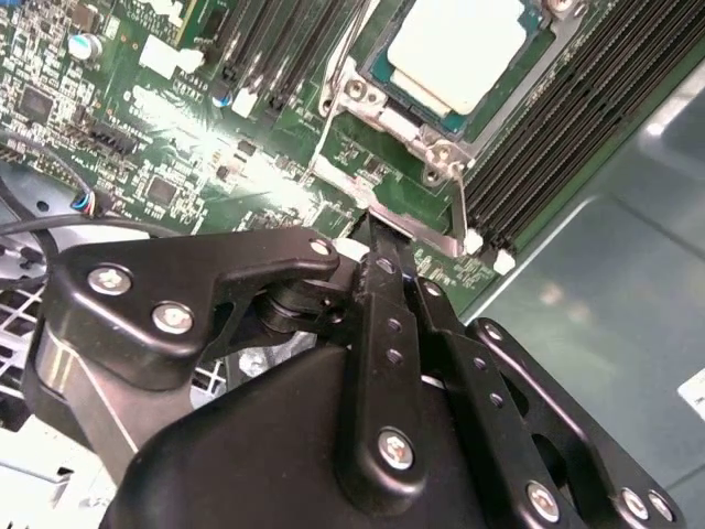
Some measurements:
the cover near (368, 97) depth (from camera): 17.8 centimeters
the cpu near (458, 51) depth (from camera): 16.7 centimeters
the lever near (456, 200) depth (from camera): 20.1 centimeters
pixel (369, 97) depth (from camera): 17.8 centimeters
